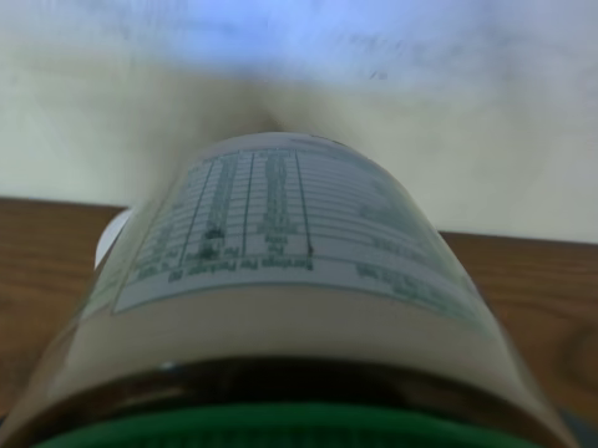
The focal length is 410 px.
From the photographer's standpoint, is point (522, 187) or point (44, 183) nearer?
point (44, 183)

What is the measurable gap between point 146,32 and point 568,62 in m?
0.178

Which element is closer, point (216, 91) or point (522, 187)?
point (216, 91)

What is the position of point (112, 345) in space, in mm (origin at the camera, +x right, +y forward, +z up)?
(-28, 58, -18)

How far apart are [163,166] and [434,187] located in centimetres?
16.5

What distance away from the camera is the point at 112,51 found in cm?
15.9

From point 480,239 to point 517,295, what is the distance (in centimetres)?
4.7

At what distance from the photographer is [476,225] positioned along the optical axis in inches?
12.17

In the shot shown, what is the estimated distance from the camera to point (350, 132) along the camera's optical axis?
0.694 ft

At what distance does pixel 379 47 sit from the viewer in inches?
6.62

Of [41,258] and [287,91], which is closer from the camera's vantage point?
[287,91]

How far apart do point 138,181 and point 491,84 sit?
0.631 feet

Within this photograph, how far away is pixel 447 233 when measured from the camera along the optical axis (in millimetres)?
318

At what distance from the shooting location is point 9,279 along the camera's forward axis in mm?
219

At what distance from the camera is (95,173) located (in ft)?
0.743

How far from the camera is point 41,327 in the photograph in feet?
0.696

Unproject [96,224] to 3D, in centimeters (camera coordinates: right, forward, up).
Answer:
(-13.0, 24.8, 0.0)
